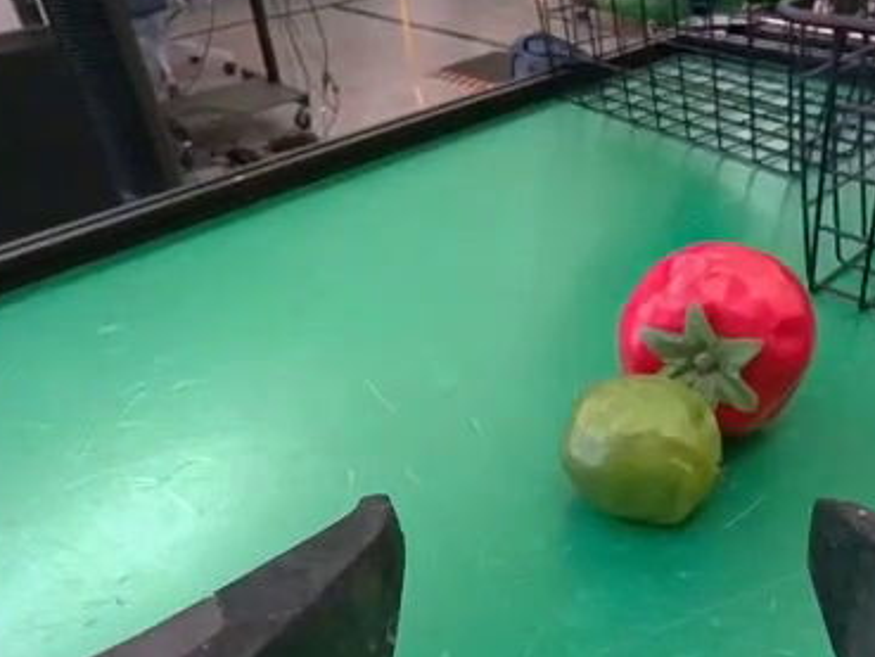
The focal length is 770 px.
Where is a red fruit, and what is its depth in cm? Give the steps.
Position in the image: (714, 328)
Edges: (644, 280), (801, 377)
Span in pixels = √((801 - 644)² + (377 - 280)²) = 185 px
Actual span ≈ 6.2 cm
Depth = focal length · actual span / span in pixels = 770 · 6.2 / 185 = 25.8 cm
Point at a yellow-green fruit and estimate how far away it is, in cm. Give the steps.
Position in the image: (641, 451)
Edges: (567, 428), (716, 465)
Span in pixels = √((716 - 567)² + (465 - 428)²) = 154 px
Actual span ≈ 4.8 cm
Depth = focal length · actual span / span in pixels = 770 · 4.8 / 154 = 24.0 cm
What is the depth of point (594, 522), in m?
0.256
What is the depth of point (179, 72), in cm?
358.1
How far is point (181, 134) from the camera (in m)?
3.107
